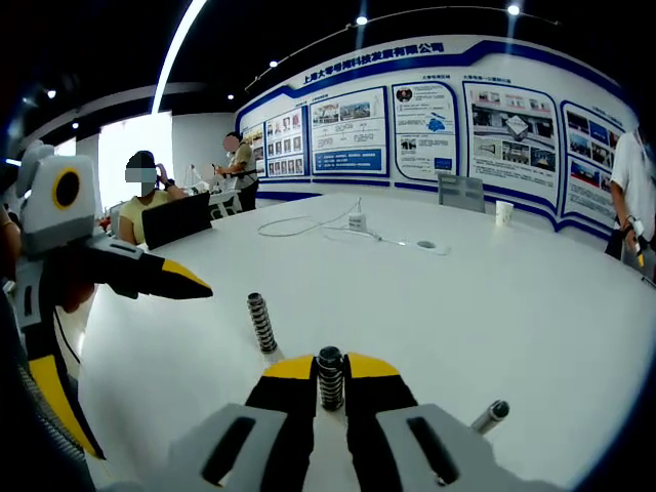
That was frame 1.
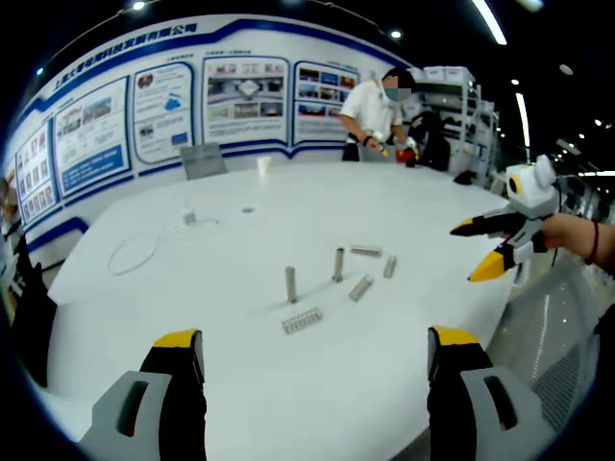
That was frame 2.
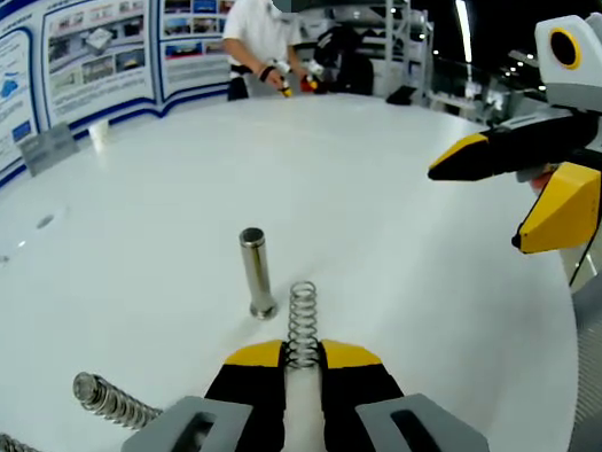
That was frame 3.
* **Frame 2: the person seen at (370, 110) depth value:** 128.6cm
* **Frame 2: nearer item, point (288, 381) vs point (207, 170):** point (288, 381)
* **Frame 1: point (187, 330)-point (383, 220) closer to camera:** point (187, 330)
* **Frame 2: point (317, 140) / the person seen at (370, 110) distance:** 119.0cm
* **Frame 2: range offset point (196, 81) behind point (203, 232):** 90.5cm
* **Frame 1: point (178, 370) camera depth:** 13.6cm
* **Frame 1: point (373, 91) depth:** 186.8cm
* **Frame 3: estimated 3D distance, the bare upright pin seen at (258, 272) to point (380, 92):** 234.2cm
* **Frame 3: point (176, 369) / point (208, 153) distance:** 35.5cm
